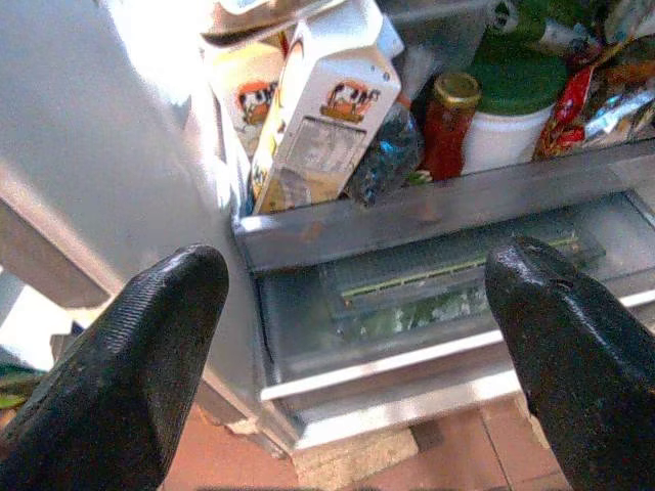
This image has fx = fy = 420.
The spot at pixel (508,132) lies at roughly 369 mm from the camera.
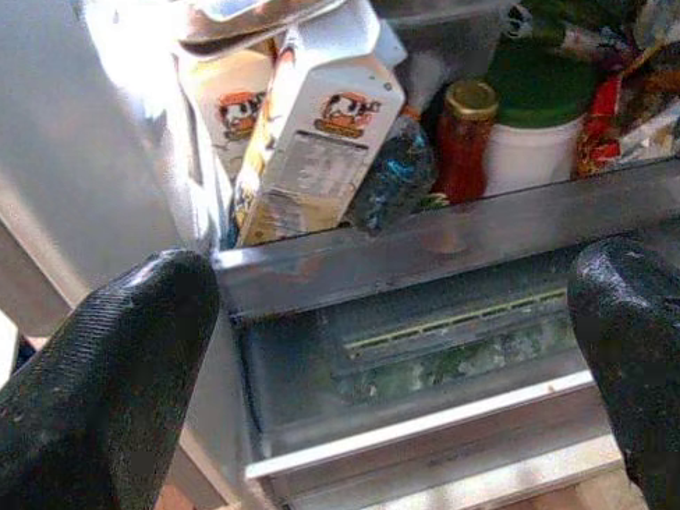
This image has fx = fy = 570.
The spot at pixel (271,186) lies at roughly 391 mm from the camera.
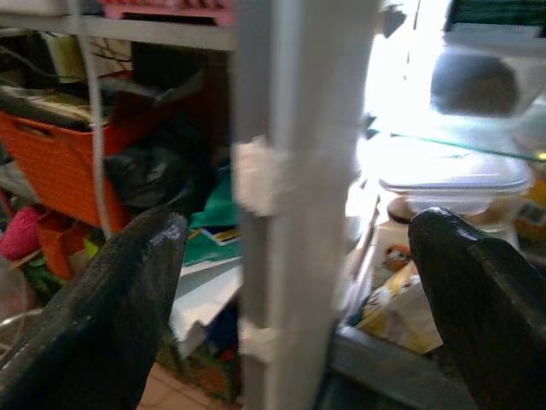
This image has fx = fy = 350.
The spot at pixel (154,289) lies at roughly 75 mm from the camera.
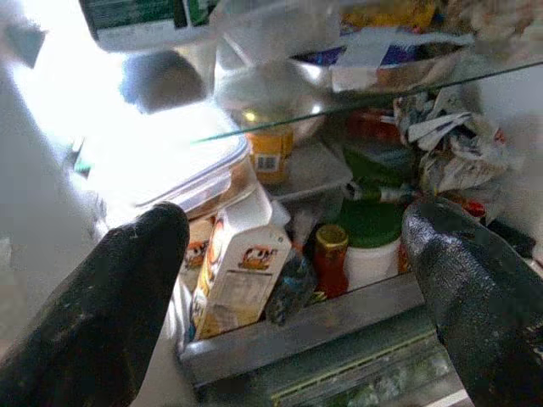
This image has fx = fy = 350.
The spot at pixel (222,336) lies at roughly 405 mm from the camera.
